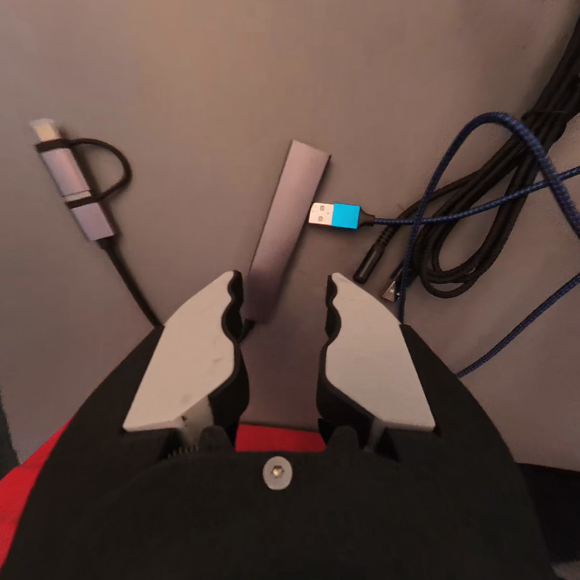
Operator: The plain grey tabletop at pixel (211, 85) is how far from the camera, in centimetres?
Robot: 12.6
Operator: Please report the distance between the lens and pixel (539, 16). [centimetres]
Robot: 12.1
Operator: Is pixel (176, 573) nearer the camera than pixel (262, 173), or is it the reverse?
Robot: pixel (176, 573)
